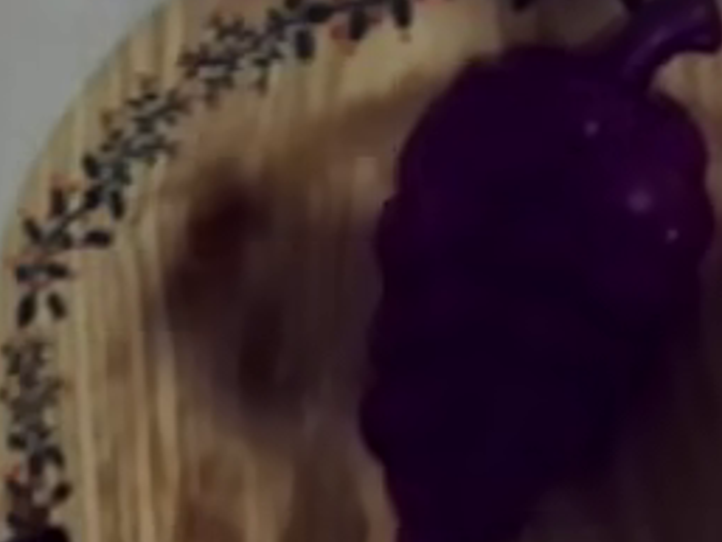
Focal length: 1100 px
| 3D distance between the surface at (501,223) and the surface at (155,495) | 133 mm |
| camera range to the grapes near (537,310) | 196 mm |
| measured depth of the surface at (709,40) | 199 mm |
